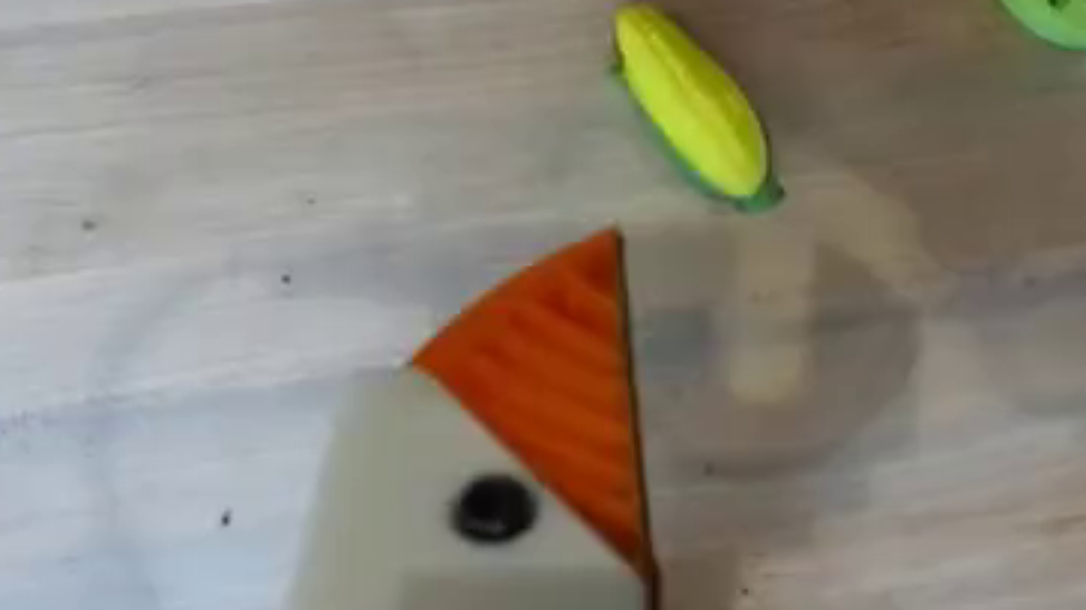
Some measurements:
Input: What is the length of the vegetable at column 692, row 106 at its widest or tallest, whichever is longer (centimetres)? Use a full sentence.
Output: The longest measurement of the vegetable at column 692, row 106 is around 9.4 cm.
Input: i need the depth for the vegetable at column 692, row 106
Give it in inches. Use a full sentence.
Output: The vegetable at column 692, row 106 lies at roughly 15.7 in from the camera.
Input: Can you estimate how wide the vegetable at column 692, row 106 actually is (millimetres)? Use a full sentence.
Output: Edge to edge, the vegetable at column 692, row 106 spans 35 mm.
